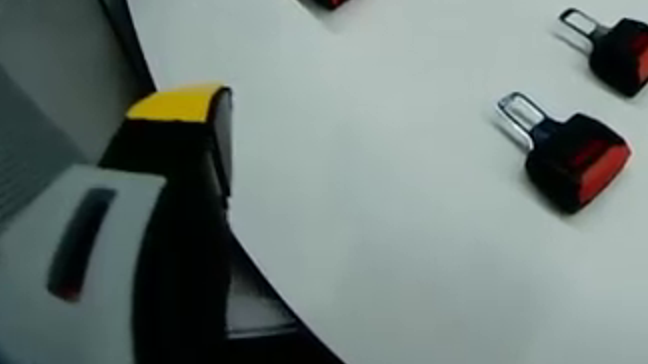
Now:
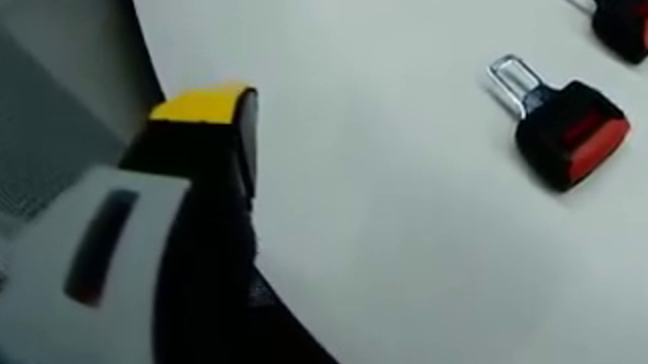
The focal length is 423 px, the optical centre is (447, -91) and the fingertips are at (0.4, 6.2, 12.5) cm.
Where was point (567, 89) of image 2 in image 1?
[570, 121]
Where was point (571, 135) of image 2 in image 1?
[577, 161]
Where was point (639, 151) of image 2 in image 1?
[638, 175]
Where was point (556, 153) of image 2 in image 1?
[567, 177]
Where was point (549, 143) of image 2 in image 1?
[558, 169]
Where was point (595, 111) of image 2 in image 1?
[598, 139]
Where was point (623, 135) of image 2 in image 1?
[624, 160]
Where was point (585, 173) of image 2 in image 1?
[591, 195]
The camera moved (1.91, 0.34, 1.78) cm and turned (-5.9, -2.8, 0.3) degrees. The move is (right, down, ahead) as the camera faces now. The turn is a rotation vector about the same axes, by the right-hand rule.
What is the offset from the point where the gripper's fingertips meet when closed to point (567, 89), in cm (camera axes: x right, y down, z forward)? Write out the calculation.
Match in image 1: (570, 121)
Lens distortion: too large to triangulate
Depth by eye ~ 21.0 cm
Right of the camera ~ 6.5 cm
Down from the camera ~ 9.8 cm
From the fingertips = (right, down, depth) - fingertips = (6.5, 9.8, 21.0) - (0.4, 6.2, 12.5) = (6.1, 3.6, 8.5) cm
Would the fingertips close on that exact spot? no
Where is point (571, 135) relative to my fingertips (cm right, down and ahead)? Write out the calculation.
Match in image 1: (577, 161)
Lens distortion: too large to triangulate
Depth by eye ~ 18.2 cm
Right of the camera ~ 6.1 cm
Down from the camera ~ 11.2 cm
From the fingertips = (right, down, depth) - fingertips = (6.1, 11.2, 18.2) - (0.4, 6.2, 12.5) = (5.7, 5.0, 5.7) cm
Would the fingertips close on that exact spot? no
